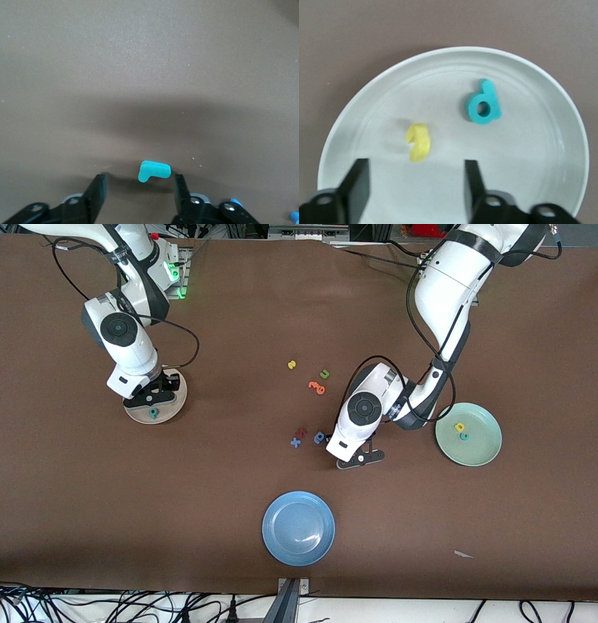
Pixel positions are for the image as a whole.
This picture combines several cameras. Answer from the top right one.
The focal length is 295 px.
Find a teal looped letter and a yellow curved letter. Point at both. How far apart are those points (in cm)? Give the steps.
Teal looped letter: pixel (482, 104), depth: about 22.1 cm
Yellow curved letter: pixel (418, 143), depth: about 21.4 cm
Offset across the image: about 5.5 cm
Depth offset = 22.1 - 21.4 = 0.7 cm
Distance = sqrt(offset across the image^2 + depth offset^2) = sqrt(5.5^2 + 0.7^2) = 5.5 cm
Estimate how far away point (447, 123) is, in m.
0.221
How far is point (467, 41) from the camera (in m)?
0.217
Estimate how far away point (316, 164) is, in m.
0.219
